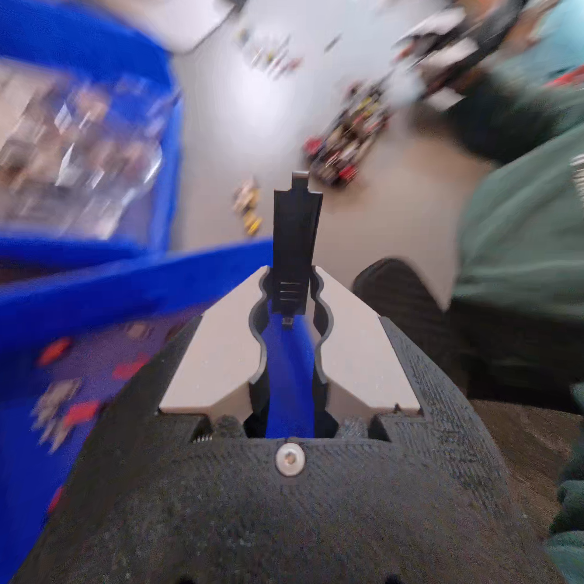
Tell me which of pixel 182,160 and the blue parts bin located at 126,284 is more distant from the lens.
Pixel 182,160 is the farther one.
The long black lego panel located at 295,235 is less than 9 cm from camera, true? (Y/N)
N.
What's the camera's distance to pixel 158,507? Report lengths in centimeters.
Its depth is about 4.3 cm.
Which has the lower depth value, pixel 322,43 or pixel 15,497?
Pixel 15,497, by the look of it.
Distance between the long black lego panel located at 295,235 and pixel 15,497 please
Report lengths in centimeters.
Roughly 31.0 cm in a straight line.
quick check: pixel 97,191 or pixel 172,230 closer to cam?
Pixel 97,191 is closer to the camera.
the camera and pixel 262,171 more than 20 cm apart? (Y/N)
Y.
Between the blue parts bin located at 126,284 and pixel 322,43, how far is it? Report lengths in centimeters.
Straight line: 56.1 cm.
